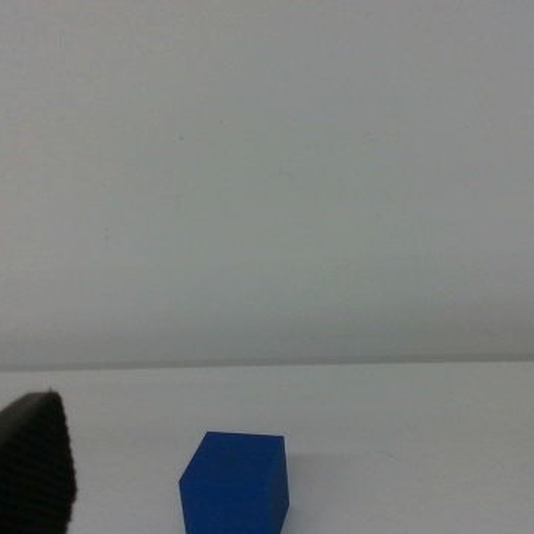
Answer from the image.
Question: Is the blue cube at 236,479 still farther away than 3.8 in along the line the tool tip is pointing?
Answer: yep

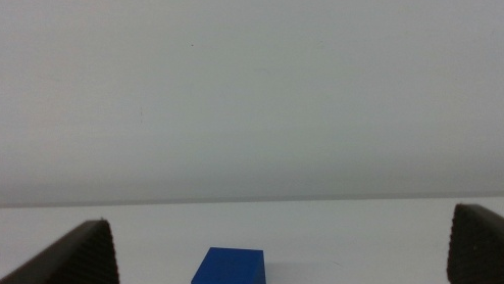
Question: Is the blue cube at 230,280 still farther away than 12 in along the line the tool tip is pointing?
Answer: nope

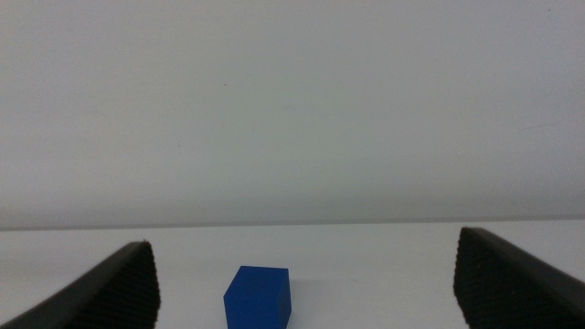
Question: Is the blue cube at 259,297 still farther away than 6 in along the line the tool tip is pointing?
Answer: yep

